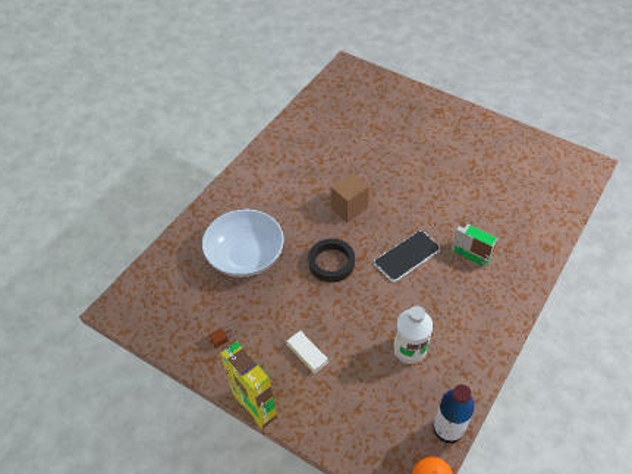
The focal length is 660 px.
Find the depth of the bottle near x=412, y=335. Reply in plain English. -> Its depth is about 1.23 meters.
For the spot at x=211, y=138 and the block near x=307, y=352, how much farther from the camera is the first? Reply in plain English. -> 1.62 meters more distance.
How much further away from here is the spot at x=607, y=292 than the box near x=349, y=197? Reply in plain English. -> About 0.91 meters.
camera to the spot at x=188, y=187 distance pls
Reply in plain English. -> The camera is 2.76 meters from the spot at x=188, y=187.
